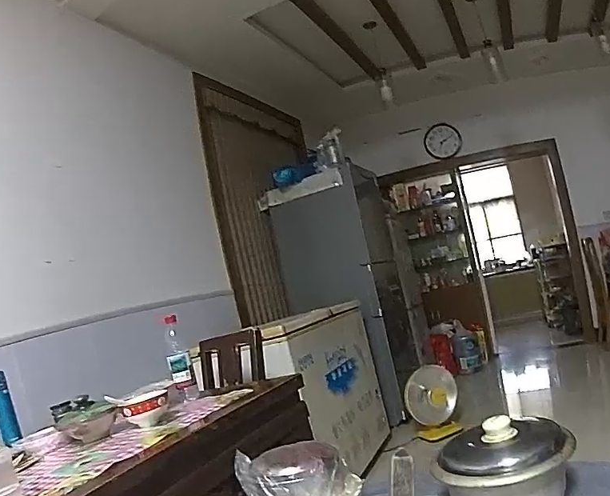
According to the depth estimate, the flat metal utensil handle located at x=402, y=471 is 0.1 m from the camera.
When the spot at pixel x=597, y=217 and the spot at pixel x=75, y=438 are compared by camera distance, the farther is the spot at pixel x=597, y=217.
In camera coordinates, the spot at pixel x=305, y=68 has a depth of 3.7 m.
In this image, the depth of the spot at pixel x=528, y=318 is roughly 4.8 m.
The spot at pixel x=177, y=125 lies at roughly 2.8 m from the camera.
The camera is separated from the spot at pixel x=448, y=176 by 4.8 m.
